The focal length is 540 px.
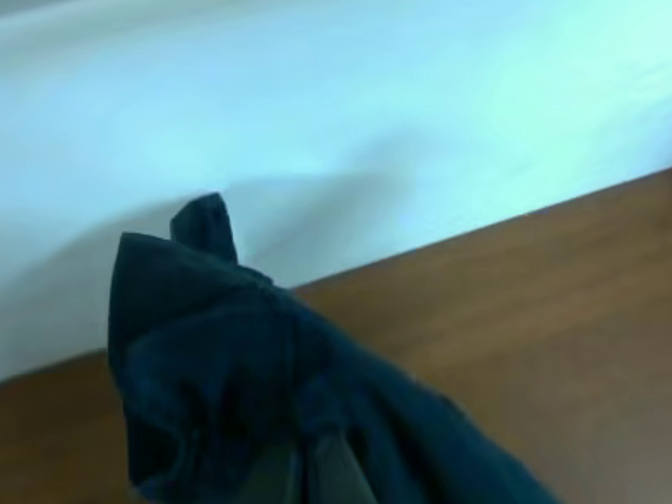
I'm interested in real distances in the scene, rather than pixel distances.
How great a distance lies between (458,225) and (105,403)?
44.1cm

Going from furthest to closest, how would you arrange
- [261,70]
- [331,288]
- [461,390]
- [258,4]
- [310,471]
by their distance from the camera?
1. [331,288]
2. [461,390]
3. [261,70]
4. [258,4]
5. [310,471]

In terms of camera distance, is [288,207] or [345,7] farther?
[288,207]

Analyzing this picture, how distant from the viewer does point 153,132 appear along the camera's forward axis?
15.35 inches

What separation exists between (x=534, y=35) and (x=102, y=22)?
334 mm

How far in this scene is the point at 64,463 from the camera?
0.523 meters

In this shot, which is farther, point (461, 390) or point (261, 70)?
point (461, 390)

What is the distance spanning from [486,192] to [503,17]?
8.95 inches

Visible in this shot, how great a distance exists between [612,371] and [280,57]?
45.8cm

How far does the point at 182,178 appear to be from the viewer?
43.6cm

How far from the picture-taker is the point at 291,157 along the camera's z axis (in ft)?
1.515

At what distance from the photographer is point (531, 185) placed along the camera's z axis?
0.638 m

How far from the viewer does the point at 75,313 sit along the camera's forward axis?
0.527 m

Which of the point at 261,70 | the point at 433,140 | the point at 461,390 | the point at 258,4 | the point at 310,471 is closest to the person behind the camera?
the point at 310,471

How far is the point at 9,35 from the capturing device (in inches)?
11.81

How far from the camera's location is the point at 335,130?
45.4 centimetres

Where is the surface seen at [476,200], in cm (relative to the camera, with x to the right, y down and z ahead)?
(15.9, -5.9, 62.3)

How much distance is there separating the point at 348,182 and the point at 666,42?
1.066ft

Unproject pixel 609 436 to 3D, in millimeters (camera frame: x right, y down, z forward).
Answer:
(264, 179, 533)

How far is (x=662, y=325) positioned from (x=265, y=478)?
2.104 feet

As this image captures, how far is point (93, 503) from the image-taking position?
1.651ft

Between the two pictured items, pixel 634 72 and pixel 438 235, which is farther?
pixel 438 235

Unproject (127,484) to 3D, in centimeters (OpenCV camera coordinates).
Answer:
(-20.2, 22.5, 51.2)
